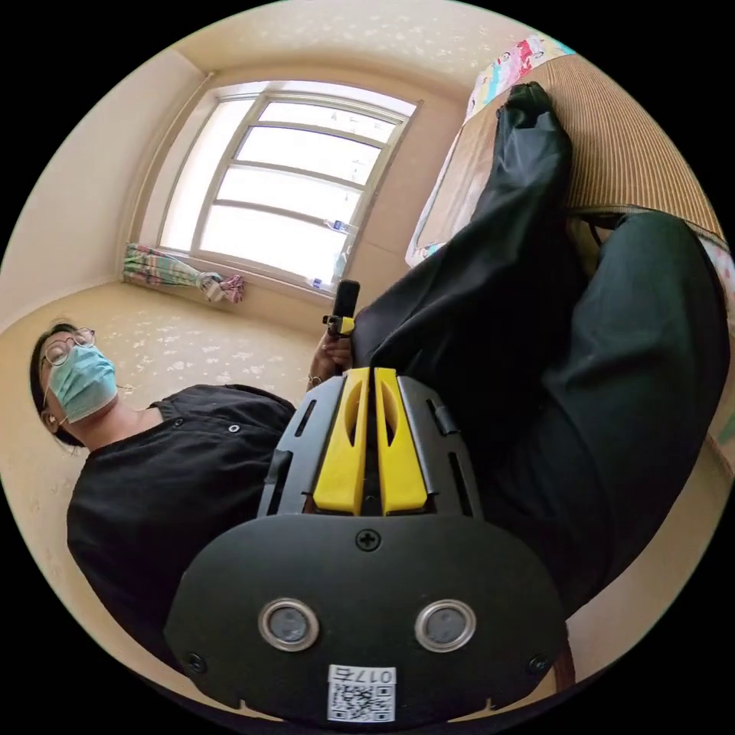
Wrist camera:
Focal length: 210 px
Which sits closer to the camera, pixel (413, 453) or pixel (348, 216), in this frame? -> pixel (413, 453)
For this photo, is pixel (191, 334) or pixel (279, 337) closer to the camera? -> pixel (191, 334)
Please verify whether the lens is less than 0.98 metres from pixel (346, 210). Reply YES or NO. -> NO
